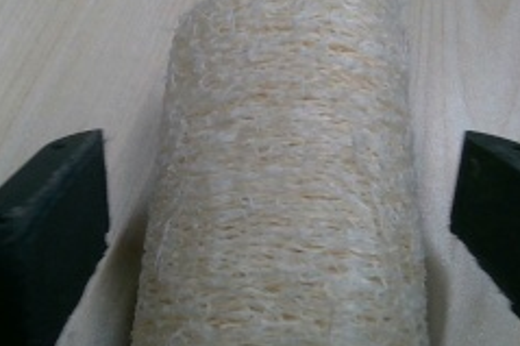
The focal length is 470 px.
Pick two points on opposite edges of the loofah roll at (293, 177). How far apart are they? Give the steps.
Real size ≈ 4.0 cm
Opposite edges: (159, 179), (412, 176)
Apparent size = √((412 - 159)² + (179 - 176)²) = 253 px
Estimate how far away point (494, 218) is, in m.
0.080
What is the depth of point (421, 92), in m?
0.129
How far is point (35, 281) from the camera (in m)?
0.064
